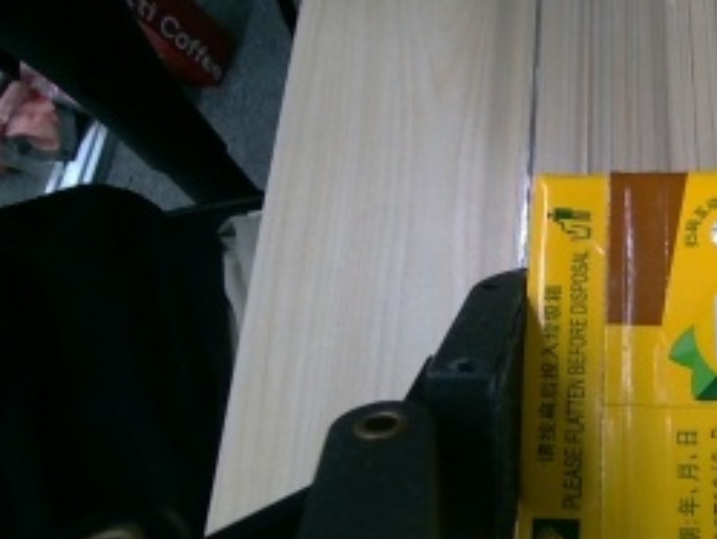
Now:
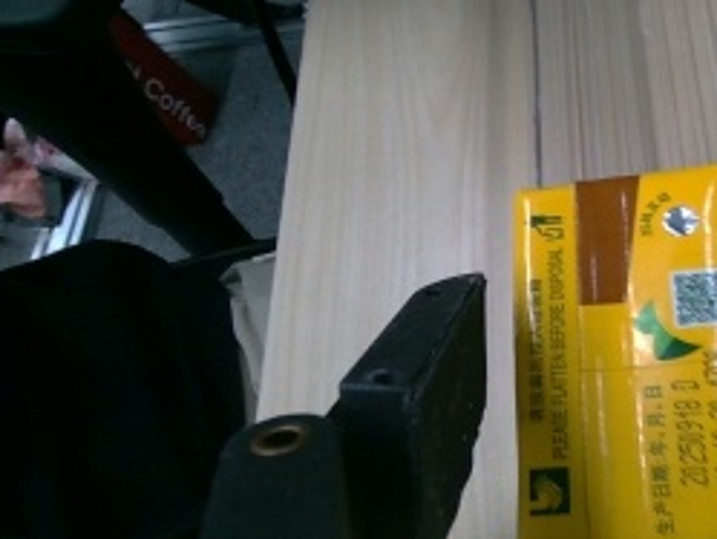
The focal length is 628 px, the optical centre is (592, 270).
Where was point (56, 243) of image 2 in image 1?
[69, 179]
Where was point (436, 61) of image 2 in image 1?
[441, 19]
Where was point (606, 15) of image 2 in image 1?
out of view
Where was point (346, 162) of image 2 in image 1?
[341, 123]
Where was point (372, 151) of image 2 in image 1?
[368, 112]
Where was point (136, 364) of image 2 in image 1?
[123, 317]
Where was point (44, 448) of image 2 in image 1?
[24, 398]
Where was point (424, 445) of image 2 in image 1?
on the gripper
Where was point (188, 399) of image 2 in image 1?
[175, 355]
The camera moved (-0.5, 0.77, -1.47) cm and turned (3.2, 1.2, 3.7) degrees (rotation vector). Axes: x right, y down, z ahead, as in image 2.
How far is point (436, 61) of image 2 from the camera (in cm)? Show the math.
In image 1: (441, 19)
Lens distortion: small
Corrected for the turn = (441, 19) rotated by (-3.2, -1.2, -3.7) degrees = (416, 68)
Shift in x = 416 - 436 = -20 px
Pixels from centre = 416 - 592 = -176 px
Depth = (focal length × move right - pixels from centre × move ahead) / shift = (628 × (-0.5) - (-176) × (-1.47)) / (-20) = (-314 - 258.72) / (-20) = -572.72 / (-20) = 28.6 cm
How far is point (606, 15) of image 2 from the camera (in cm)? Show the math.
In image 1: out of view, so can't triangulate
Depth by eye ≈ 27.7 cm
